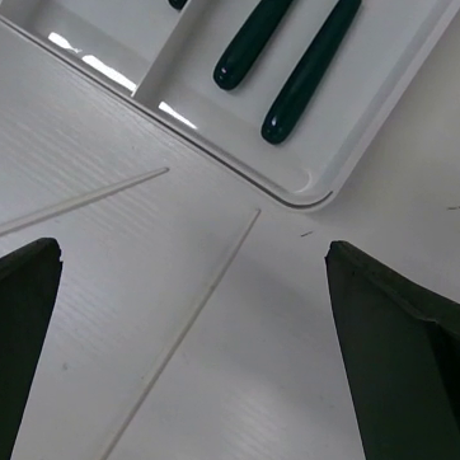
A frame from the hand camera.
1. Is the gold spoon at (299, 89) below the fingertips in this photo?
No.
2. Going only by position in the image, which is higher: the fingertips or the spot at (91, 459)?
In the image, the fingertips appear higher than the spot at (91, 459).
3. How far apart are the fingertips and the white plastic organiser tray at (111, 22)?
Measured from the fingertips, the white plastic organiser tray at (111, 22) is 16.5 centimetres away.
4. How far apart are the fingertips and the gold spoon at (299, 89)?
Measured from the fingertips, the gold spoon at (299, 89) is 13.0 centimetres away.
